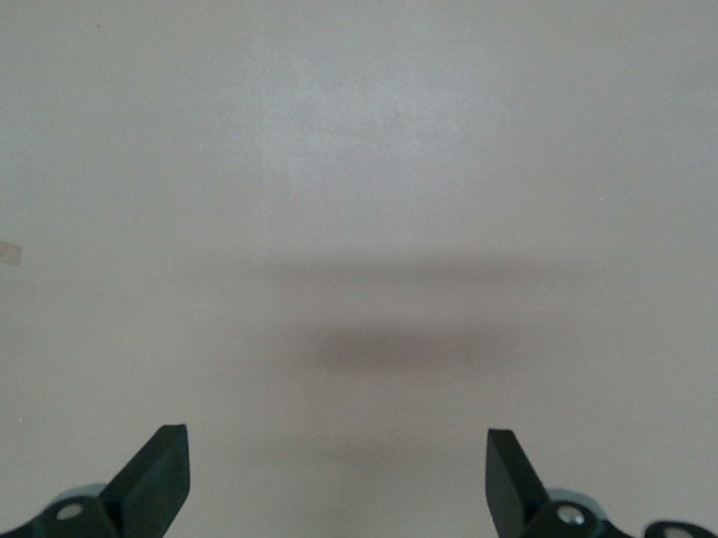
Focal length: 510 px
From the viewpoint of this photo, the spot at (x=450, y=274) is 21 inches away.
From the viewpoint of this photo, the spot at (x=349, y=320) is 22 inches away.
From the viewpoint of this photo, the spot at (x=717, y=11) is 19 inches away.
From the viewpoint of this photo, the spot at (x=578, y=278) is 21 inches away.
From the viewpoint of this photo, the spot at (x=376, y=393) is 23 inches away.
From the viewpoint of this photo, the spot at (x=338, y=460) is 23 inches away.
